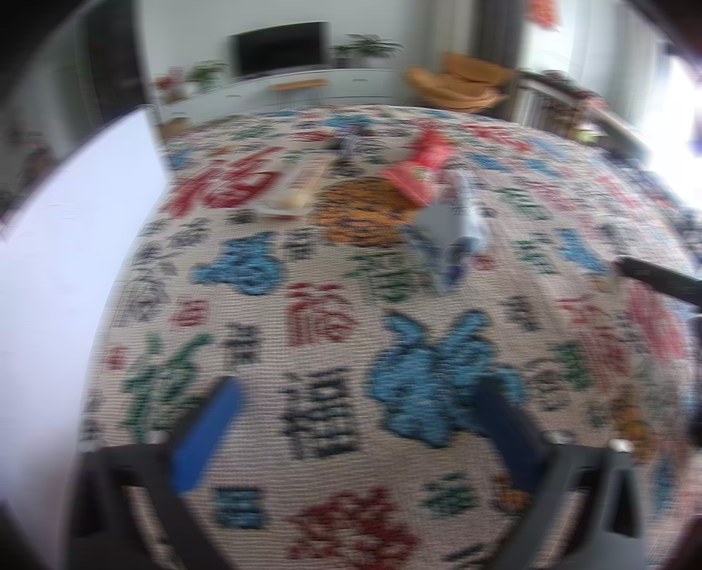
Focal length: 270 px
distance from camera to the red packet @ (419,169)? 18.2 cm
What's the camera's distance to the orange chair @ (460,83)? 149.9 cm
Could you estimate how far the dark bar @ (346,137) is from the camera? 23.1 cm
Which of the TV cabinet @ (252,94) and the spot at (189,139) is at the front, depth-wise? The spot at (189,139)
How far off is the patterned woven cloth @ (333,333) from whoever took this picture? 12.8 cm
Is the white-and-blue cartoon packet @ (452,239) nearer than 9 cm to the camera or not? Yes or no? No
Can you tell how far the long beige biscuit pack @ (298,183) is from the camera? 17.6 cm
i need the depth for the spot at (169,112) 158.7 cm
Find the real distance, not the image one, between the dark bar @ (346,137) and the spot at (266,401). 24.1 cm
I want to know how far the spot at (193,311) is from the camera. 13.4 cm
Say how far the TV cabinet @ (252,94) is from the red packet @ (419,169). 256.4 cm
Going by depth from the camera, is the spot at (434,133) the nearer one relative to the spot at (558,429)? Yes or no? No
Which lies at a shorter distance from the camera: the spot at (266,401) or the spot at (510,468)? The spot at (510,468)
